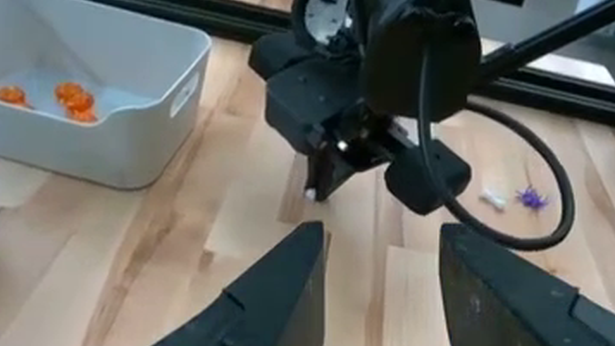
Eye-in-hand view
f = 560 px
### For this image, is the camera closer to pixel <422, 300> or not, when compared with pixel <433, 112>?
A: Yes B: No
B

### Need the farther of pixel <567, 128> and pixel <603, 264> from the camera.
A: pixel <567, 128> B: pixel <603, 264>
A

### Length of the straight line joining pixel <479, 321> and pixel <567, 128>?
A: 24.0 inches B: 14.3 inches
A

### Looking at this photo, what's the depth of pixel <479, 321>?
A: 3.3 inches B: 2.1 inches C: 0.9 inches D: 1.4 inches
A

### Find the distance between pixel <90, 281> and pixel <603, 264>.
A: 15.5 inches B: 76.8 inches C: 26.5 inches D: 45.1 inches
A

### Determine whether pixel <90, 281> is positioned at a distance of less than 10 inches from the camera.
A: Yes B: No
B

